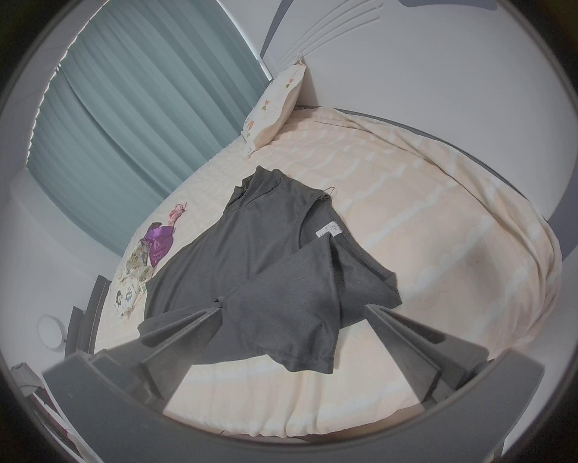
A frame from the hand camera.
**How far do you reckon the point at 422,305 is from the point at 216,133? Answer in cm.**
approx. 174.8 centimetres

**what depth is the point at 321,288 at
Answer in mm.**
approx. 166 millimetres

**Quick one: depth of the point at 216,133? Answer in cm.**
approx. 127.3 centimetres

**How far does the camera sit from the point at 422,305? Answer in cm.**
approx. 11.3 centimetres

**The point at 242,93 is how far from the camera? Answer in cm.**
approx. 110.4 centimetres

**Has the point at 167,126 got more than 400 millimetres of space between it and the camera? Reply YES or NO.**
YES

